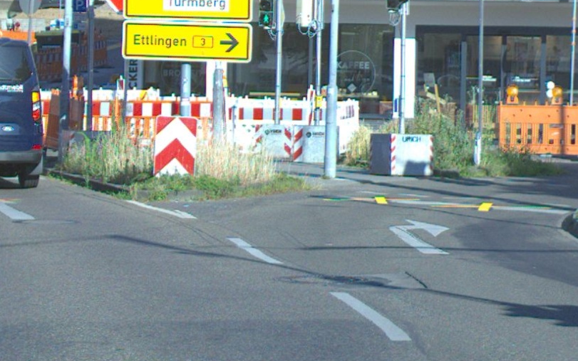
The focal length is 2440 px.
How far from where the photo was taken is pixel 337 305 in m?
16.0

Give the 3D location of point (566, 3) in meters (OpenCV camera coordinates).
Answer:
(5.88, -3.72, 51.72)

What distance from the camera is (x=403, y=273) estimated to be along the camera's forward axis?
19.1m

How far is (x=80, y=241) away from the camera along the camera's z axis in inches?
882

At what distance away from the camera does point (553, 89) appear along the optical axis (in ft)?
177

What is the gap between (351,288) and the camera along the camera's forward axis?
58.3 feet

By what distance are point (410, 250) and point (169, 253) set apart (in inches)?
85.4

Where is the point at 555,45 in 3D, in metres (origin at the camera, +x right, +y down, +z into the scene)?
(6.17, -3.12, 56.47)

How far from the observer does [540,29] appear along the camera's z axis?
51.9 meters

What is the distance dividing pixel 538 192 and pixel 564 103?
14.2m

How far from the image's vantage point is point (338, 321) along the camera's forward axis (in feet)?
49.1

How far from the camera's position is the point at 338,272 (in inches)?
755

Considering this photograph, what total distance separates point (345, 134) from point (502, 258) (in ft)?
66.6

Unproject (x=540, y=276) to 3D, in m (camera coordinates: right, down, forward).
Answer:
(1.92, 0.73, 18.62)

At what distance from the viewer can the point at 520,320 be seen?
1520 centimetres

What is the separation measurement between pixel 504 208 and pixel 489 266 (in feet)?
30.9

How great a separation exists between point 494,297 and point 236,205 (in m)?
11.6
